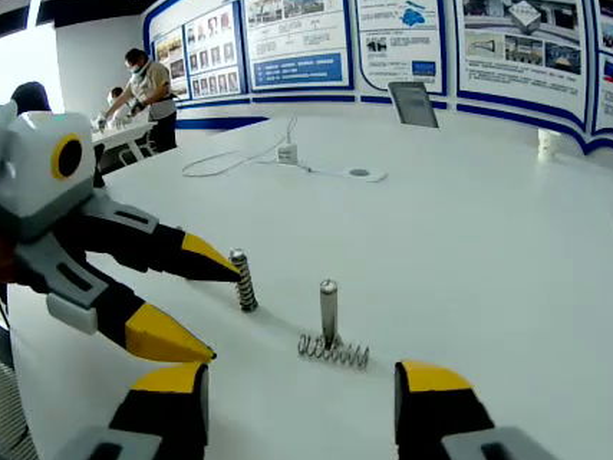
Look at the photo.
The spot at column 419, row 25 is how far from the camera (metres)? Just the number.
Answer: 1.67
Ranking the spot at column 253, row 318 and the spot at column 369, row 101 by distance from the camera, which comes out farther?
Answer: spot at column 369, row 101
Depth estimate for the spot at column 437, row 30, please. Answer in metres. Just the number.
Answer: 1.62
What's the z-distance of the spot at column 227, row 437 from the camera (metres)? Just the number.
Answer: 0.15
Q: distance between the spot at column 137, row 117 and the spot at column 419, row 25 (metres)? Just the number.
Answer: 2.46
From the camera, how far is the spot at column 213, row 143 (metres)? Just the number.
Answer: 0.92
How far back from the lens is the spot at column 137, row 117 (metres)? Just the number.
Answer: 2.28
